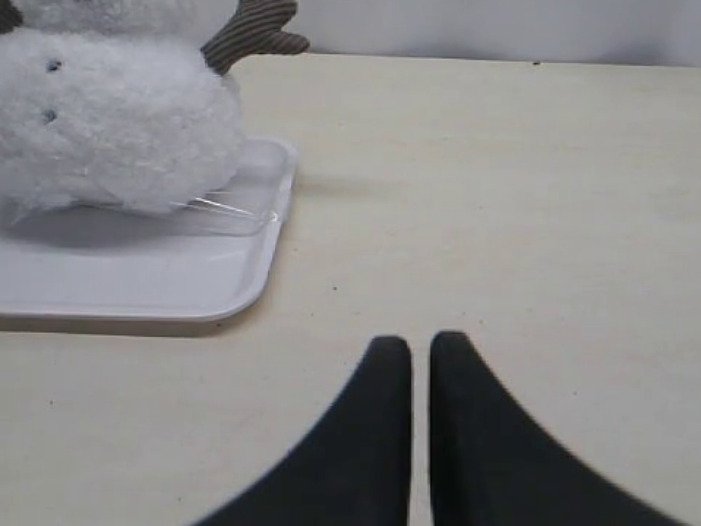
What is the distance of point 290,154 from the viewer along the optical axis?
0.53 meters

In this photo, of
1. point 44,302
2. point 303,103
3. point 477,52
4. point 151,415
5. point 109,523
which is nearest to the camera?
point 109,523

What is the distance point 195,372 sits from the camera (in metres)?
0.37

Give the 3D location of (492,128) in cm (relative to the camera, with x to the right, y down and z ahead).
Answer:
(11.7, -11.1, 58.5)

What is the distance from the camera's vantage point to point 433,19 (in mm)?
686

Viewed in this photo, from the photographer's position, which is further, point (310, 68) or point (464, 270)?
point (310, 68)

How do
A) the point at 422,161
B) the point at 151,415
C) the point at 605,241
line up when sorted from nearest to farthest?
the point at 151,415
the point at 605,241
the point at 422,161

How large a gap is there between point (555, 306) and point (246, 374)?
0.18m

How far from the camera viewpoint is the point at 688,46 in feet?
2.25

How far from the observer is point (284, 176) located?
1.654 ft

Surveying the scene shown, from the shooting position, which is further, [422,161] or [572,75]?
[572,75]

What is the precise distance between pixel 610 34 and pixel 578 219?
29.6 cm

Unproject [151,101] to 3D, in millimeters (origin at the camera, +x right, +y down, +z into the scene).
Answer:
(-109, -89, 401)

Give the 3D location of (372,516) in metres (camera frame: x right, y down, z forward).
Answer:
(0.002, 0.022, 0.065)

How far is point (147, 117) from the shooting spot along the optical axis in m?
0.40

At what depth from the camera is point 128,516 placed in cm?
30.9

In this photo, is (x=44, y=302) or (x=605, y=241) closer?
(x=44, y=302)

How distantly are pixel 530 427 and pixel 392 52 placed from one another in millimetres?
664

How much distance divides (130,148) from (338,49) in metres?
0.36

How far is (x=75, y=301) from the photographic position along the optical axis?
41.0 centimetres

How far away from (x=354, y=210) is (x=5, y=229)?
217 mm

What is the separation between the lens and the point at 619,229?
0.47 metres

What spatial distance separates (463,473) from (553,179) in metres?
0.47
